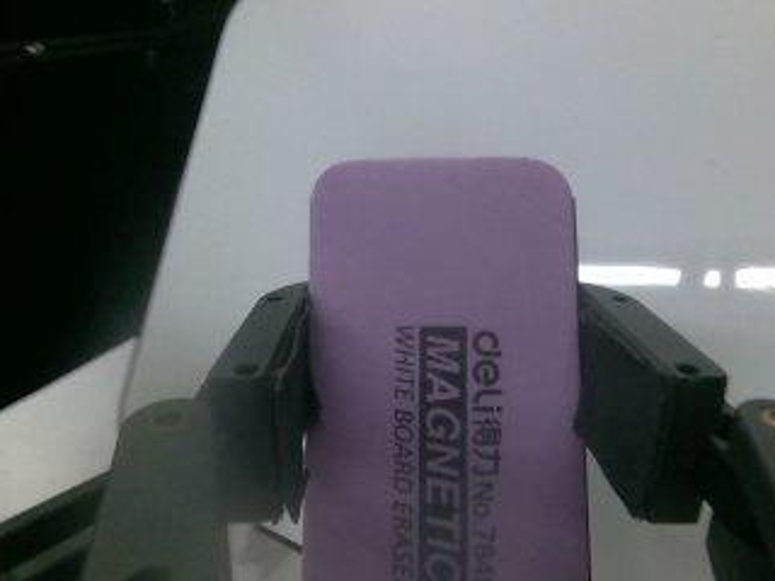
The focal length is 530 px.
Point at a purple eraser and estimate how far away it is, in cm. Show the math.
Pixel: (446, 499)
Edges: (313, 369), (577, 369)
Apparent span = 577 - 313 = 264 px
True span ≈ 4.3 cm
Depth = focal length * true span / apparent span = 530 * 4.3 / 264 = 8.6 cm
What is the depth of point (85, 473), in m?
0.324
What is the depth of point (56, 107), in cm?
124.0
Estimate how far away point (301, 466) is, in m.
0.080
